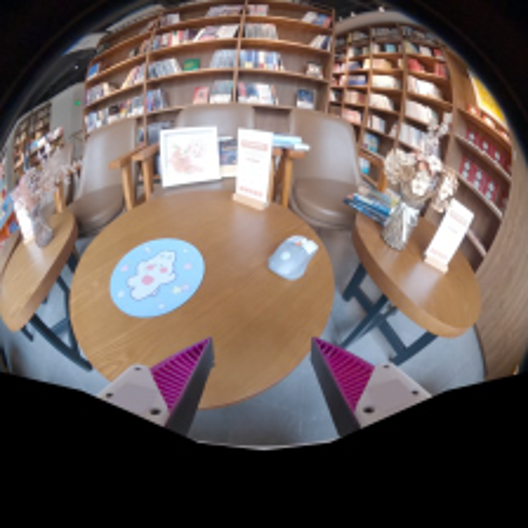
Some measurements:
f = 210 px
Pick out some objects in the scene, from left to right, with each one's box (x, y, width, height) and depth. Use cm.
- round blue mouse pad: [111, 238, 94, 80]; 35.8 cm
- brown leather chair: [132, 104, 123, 92]; 90.1 cm
- white picture frame: [160, 127, 62, 62]; 83.0 cm
- book: [219, 137, 19, 40]; 90.6 cm
- white sign with wooden base: [233, 130, 40, 80]; 46.7 cm
- blue computer mouse: [269, 236, 49, 44]; 37.4 cm
- brown leather chair: [290, 108, 71, 121]; 106.7 cm
- book: [297, 90, 19, 18]; 147.4 cm
- glass vase: [382, 193, 42, 57]; 47.0 cm

